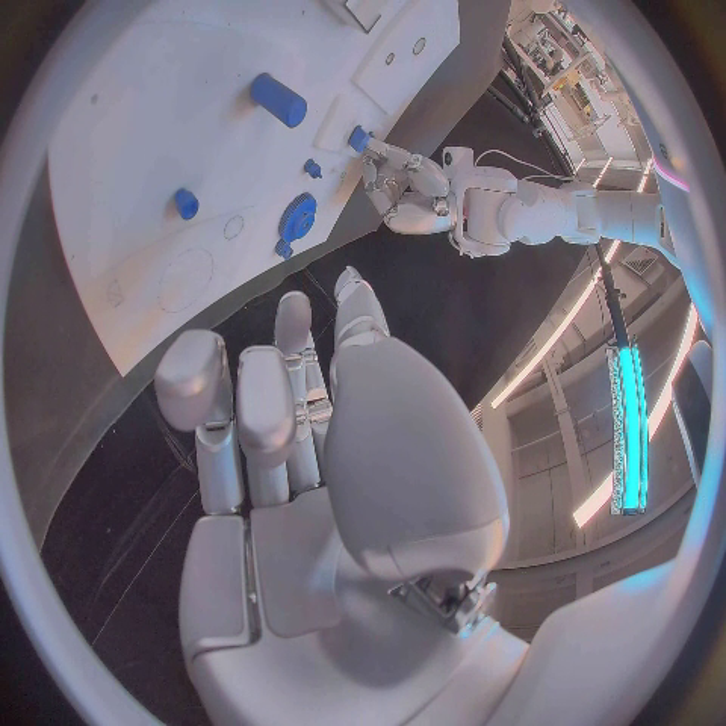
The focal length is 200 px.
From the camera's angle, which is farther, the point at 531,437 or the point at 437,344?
the point at 531,437

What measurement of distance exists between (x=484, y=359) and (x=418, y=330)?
0.455m

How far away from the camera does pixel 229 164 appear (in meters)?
0.107

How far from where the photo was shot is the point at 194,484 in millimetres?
487

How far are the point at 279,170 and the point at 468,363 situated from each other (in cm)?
125.2

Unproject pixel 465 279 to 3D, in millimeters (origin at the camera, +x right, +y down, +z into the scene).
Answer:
(592, -365, 979)

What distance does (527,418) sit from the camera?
2.087 metres

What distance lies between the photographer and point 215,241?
15.3cm

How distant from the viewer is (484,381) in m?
1.156

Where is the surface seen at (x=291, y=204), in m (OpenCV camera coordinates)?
(-0.079, -0.155, 0.215)

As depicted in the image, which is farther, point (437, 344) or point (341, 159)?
point (437, 344)

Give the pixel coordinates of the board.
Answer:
(168,138)

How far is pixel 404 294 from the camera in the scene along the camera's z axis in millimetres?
1075

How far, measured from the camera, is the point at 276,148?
0.133 m

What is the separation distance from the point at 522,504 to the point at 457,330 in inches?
92.22

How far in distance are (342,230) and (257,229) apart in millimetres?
294

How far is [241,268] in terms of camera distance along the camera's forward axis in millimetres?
220

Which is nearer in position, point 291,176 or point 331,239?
point 291,176
